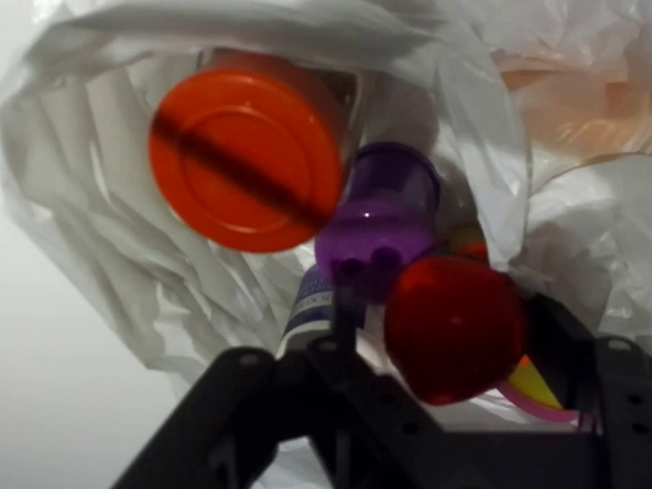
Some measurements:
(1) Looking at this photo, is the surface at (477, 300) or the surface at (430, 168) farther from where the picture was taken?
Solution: My answer is the surface at (430, 168).
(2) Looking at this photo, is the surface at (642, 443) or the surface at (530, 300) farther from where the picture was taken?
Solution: My answer is the surface at (530, 300).
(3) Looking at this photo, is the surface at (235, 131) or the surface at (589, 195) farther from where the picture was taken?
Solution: My answer is the surface at (589, 195).
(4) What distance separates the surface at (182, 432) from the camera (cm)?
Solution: Depth: 9.3 cm.
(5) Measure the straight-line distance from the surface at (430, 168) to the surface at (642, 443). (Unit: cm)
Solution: Approximately 14.1 cm.
